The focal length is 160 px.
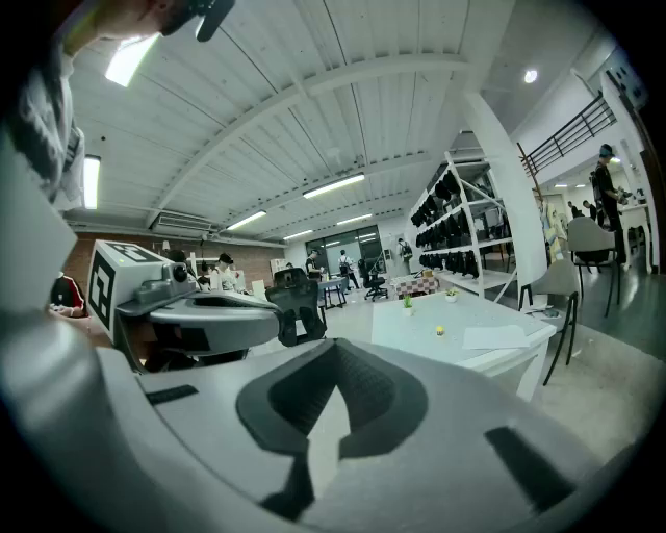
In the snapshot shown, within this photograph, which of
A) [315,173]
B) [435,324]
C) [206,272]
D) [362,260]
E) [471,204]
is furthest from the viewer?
[362,260]

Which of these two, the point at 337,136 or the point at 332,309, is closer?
the point at 337,136

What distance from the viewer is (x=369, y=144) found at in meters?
2.226

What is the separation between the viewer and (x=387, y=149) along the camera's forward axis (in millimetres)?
2377

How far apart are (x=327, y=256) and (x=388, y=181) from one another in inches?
113.73

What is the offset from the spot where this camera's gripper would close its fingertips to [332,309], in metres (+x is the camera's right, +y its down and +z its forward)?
(-0.040, 1.238, 3.963)

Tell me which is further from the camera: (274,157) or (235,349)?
(274,157)

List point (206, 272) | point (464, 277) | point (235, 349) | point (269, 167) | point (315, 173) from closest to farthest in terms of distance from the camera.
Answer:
point (235, 349) → point (464, 277) → point (269, 167) → point (315, 173) → point (206, 272)

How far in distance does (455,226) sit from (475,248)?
381 millimetres

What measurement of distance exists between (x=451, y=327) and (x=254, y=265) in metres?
5.569

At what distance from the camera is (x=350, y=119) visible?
1701 mm

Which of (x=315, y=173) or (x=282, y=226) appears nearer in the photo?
(x=315, y=173)

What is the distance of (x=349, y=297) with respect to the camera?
5.131m

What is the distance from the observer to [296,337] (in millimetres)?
1464

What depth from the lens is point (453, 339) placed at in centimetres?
43.8

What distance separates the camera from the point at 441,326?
504 millimetres

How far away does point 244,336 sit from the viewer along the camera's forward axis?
98mm

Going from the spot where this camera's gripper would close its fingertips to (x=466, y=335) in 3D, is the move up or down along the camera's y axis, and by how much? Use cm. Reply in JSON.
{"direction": "down", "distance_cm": 21.3}

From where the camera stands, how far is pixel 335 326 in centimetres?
286.5

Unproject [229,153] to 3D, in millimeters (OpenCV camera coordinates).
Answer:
(-1574, -1621, 1817)

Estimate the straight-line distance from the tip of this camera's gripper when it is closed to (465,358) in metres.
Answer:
0.501

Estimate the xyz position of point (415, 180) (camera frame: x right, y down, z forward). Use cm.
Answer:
(216.2, -214.4, 361.7)

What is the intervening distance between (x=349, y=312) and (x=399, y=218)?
11.006 ft

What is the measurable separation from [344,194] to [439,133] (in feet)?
8.645

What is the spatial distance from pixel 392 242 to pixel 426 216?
2199 millimetres

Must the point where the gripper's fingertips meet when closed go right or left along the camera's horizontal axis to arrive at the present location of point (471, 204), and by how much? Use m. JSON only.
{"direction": "right", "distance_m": 1.351}

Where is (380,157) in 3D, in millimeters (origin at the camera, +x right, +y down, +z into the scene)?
(877, -1973, 2602)
